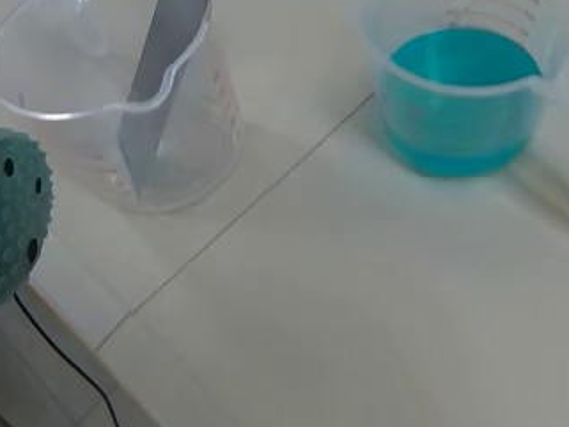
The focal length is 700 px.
### Give me the difference in range between the spot at (x=201, y=318) and the spot at (x=202, y=39), the first being farther.
1.7 inches farther.

### is the camera less than 4 inches away from the spot at (x=534, y=332)
Answer yes or no.
no

### Quick one: depth of the spot at (x=445, y=227)?
12.1 inches from the camera.

### What's the z-distance of the spot at (x=59, y=312) from the camera?
Close to 12.9 inches.

### Compute the depth of the spot at (x=158, y=23) in camera coordinates.
Approximately 11.9 inches.

